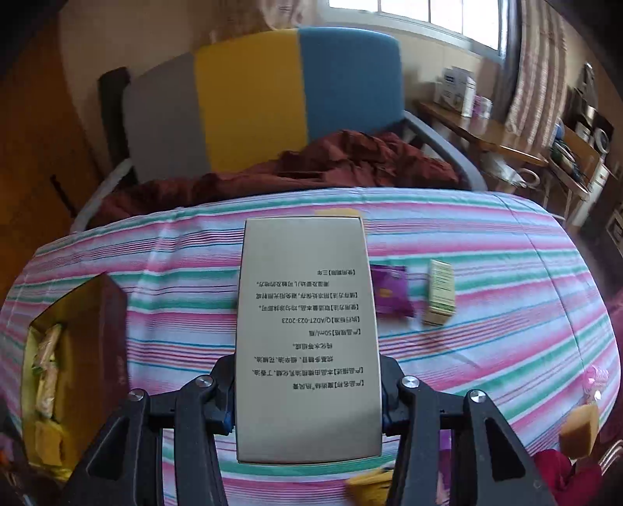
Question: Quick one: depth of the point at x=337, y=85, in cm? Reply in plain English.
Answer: The z-distance from the camera to the point at x=337, y=85 is 64.2cm.

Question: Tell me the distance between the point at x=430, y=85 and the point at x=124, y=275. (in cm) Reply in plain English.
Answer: In the real scene, the point at x=430, y=85 and the point at x=124, y=275 are separated by 142.5cm, point to point.

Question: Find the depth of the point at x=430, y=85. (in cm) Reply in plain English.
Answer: The estimated depth of the point at x=430, y=85 from the camera is 81.4cm.

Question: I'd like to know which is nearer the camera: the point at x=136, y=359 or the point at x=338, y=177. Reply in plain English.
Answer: Between the point at x=136, y=359 and the point at x=338, y=177, the one that comes first in depth is the point at x=136, y=359.

